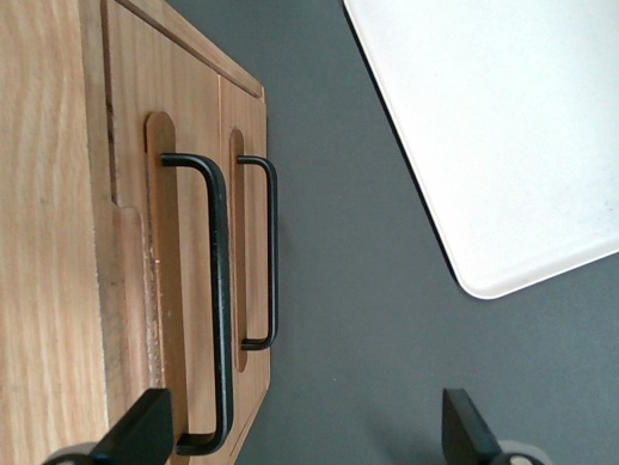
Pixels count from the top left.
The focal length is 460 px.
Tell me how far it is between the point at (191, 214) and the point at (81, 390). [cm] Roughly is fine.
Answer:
12
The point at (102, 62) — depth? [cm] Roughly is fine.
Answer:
19
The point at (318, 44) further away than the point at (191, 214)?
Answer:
yes
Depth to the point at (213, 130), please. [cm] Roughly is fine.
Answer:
33
